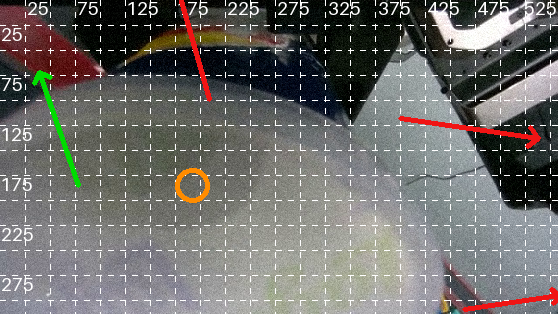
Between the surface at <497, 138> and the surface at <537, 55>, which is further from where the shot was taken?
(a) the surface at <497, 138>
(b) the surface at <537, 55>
a
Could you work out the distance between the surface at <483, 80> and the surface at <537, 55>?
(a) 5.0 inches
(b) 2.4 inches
b
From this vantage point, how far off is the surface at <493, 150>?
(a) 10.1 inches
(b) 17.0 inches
b
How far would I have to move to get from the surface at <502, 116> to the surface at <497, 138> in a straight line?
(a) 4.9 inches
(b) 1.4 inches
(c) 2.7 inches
b
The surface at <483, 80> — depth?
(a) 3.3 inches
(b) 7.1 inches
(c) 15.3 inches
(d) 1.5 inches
c
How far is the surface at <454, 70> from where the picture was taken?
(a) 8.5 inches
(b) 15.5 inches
b
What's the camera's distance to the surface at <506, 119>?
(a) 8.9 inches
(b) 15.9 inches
b
